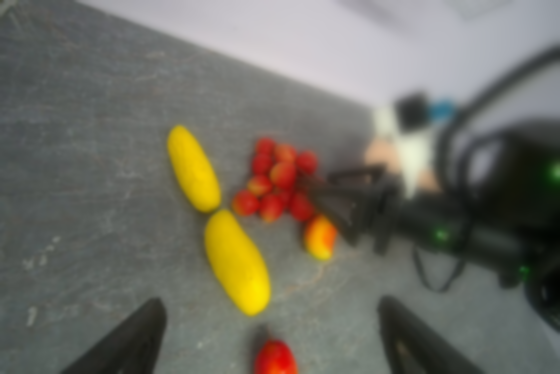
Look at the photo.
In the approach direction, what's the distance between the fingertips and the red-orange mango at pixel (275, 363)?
About 6.5 centimetres.
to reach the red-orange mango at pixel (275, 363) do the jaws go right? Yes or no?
yes
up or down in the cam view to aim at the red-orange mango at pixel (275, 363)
Should be down.
